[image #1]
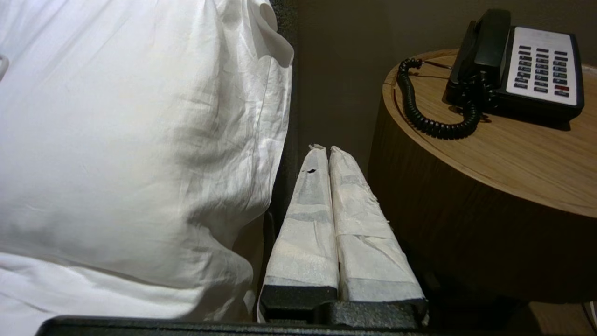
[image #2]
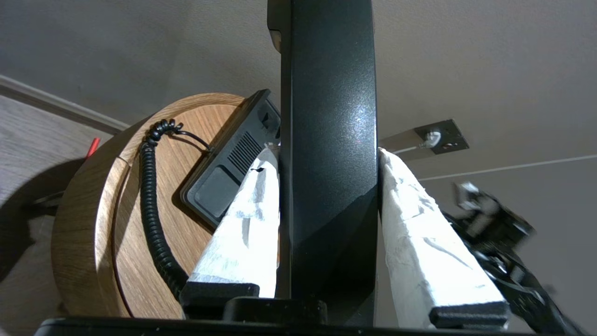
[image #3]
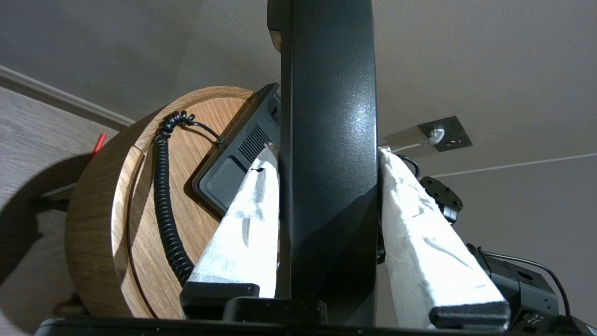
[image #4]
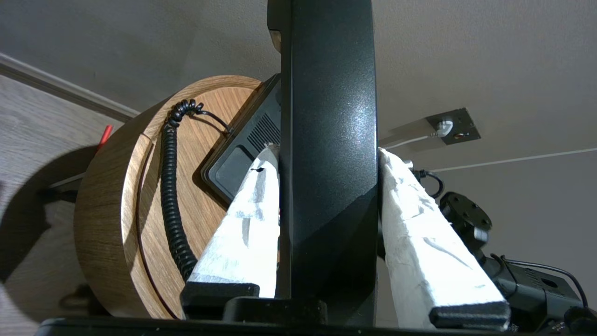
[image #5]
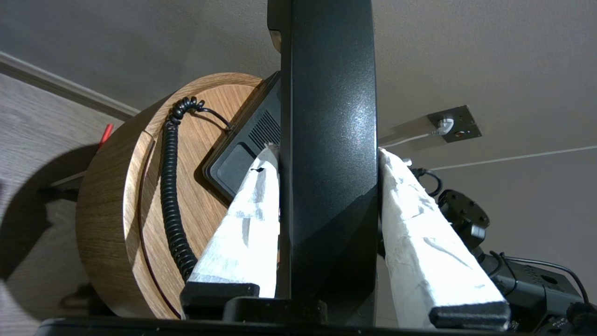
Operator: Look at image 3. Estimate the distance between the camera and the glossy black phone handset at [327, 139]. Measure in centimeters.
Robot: around 10.5 cm
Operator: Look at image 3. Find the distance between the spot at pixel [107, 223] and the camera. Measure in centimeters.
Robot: around 30.7 cm
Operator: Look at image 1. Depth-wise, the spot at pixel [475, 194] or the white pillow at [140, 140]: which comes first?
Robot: the white pillow at [140, 140]
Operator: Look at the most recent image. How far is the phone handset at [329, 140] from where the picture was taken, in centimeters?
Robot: around 10.2 cm
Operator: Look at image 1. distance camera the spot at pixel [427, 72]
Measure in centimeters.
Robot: around 47.2 cm
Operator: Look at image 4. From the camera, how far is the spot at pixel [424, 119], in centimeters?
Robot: around 74.9 cm
